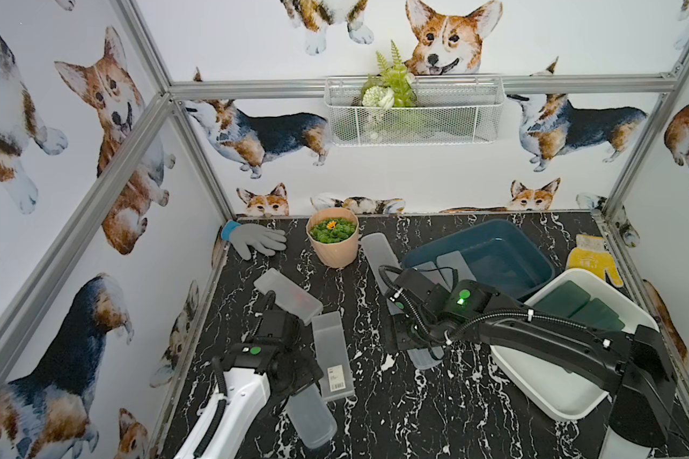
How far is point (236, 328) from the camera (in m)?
0.998
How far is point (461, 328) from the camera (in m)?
0.552
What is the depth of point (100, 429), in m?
0.715
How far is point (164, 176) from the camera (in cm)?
93.6
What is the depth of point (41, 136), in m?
0.616
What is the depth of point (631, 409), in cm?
45.1
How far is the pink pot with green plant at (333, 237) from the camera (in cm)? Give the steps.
Endpoints: (333, 207), (333, 267)
True size ≈ 16.3 cm
Size in the image = 267 − 207 = 60 px
Focal length ≈ 400 px
Distance = focal length × true size ÷ size in the image = 400 × 16.3 ÷ 60 = 108.7 cm
